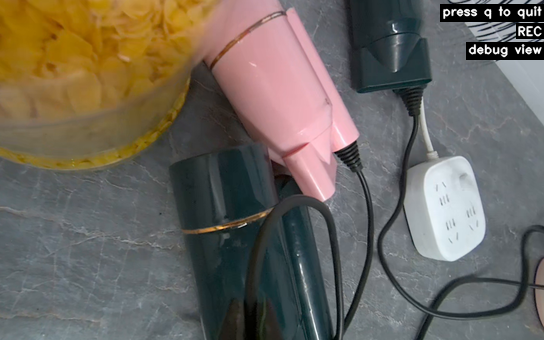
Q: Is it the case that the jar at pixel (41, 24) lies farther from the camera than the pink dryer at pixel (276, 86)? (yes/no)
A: no
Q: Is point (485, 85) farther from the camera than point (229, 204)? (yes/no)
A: yes
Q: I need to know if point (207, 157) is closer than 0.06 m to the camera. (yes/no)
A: no
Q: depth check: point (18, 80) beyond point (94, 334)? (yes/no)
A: no
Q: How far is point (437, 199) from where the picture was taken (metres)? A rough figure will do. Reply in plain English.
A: Approximately 0.29 m.
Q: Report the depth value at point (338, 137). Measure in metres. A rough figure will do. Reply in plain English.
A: 0.24 m from the camera.
